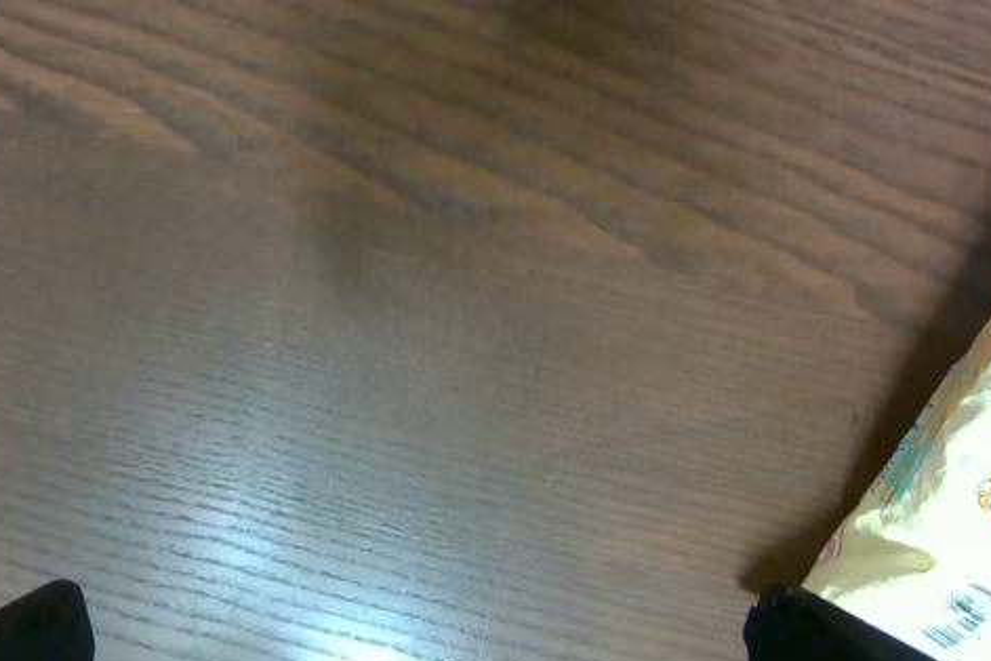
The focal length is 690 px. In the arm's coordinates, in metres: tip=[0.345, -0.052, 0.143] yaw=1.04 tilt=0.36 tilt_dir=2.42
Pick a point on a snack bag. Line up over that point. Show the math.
Snack bag: at (947, 565)
Where the gripper would land: (380, 430)
Gap right in the image ≈ 0.199 m
Gap up in the image ≈ -0.042 m
Image right, in the arm's axes = (cos(yaw), sin(yaw)) = (cos(1.04), sin(1.04)) = (0.506, 0.862)
Image up, in the arm's axes = (-sin(yaw), cos(yaw)) = (-0.862, 0.506)
Move = gap right * image right + gap up * image up = 0.199 * (0.506, 0.862) + (-0.042) * (-0.862, 0.506) = (0.137, 0.150) m
Target = tip + move = (0.345, -0.052) + (0.137, 0.150) = (0.482, 0.098) m
Length of the move = sqrt(0.137^2 + 0.150^2) = 0.203 m
Lined up before moving (within 0.02 m)? 0.203 >= 0.02, so no
